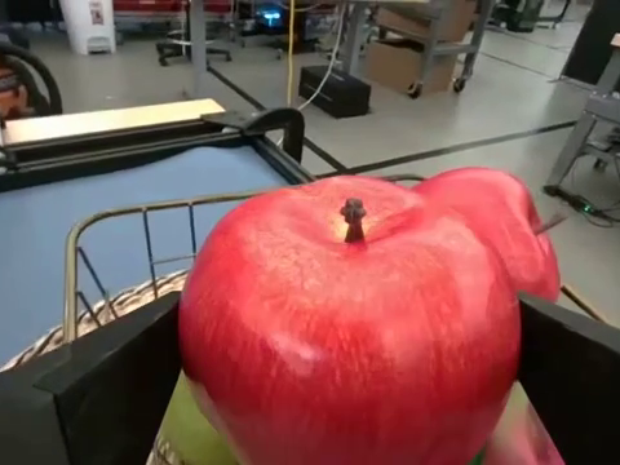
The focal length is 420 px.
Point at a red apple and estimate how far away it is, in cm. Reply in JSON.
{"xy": [349, 322], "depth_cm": 6.8}
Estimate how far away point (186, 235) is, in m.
0.403
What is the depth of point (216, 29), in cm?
425.9
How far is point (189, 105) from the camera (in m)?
0.658
